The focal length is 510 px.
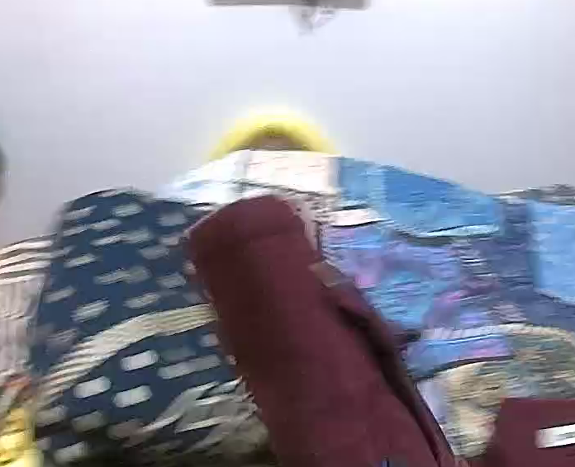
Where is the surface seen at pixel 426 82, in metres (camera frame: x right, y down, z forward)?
(0.379, -0.450, 1.382)

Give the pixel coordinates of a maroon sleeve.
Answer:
[284,327]

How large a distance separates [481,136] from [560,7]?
491mm

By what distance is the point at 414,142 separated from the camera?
146.4 centimetres

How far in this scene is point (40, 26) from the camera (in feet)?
4.162

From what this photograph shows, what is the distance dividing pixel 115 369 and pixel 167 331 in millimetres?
40

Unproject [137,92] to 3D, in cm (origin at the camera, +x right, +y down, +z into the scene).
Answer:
(-43.2, -41.5, 137.9)

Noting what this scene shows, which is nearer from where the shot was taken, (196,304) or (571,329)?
(196,304)

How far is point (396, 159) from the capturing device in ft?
4.867

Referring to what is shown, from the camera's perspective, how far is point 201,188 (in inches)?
25.76

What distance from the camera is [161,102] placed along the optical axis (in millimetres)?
1395

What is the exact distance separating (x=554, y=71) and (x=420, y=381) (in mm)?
1325

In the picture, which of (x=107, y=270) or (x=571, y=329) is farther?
(x=571, y=329)

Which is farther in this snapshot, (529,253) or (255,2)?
(255,2)

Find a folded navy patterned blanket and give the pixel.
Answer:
(135, 341)

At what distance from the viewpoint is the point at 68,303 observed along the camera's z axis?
0.264 metres

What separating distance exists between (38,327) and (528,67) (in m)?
1.484

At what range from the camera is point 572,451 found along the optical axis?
11.91 inches

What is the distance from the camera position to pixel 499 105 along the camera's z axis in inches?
55.21
